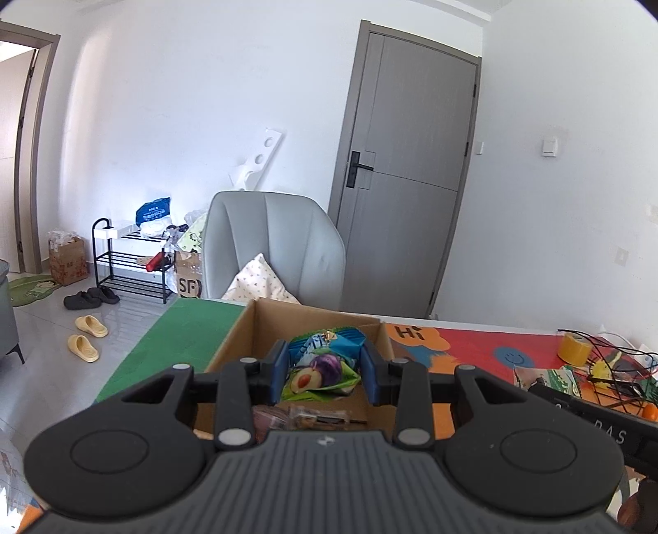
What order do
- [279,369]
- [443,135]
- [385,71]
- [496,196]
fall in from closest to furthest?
[279,369]
[496,196]
[385,71]
[443,135]

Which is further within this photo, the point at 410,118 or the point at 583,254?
the point at 410,118

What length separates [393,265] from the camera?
2.02 metres

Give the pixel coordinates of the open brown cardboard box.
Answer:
(383,342)

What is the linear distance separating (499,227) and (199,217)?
5.353ft

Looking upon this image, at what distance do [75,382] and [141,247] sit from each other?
1.09m

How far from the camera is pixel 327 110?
166.9 centimetres

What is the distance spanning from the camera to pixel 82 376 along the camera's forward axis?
41.83 inches

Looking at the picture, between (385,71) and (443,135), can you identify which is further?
(443,135)

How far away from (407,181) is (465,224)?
0.46 m

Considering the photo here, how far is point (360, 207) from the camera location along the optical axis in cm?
188.1

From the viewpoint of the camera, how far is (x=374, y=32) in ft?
4.85

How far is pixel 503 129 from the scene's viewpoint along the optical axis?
137.0 cm

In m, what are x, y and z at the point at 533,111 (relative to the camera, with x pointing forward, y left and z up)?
(1.083, -1.027, 0.805)

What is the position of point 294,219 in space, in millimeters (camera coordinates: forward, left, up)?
(959, 97, 178)

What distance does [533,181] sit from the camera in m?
1.13

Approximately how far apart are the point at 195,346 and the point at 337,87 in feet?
5.80

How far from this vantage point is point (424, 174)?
5.971 ft
